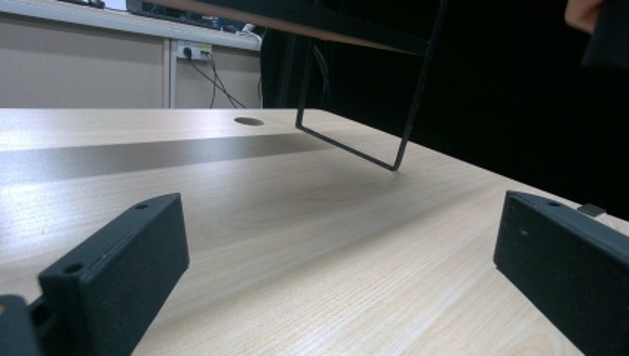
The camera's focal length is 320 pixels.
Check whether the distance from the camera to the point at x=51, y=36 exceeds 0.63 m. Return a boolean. true
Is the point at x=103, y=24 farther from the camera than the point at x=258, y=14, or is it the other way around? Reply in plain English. The point at x=103, y=24 lies farther out.
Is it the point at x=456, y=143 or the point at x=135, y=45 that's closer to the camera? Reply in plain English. The nearer one is the point at x=456, y=143.
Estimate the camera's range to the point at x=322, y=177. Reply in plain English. About 0.392 m.
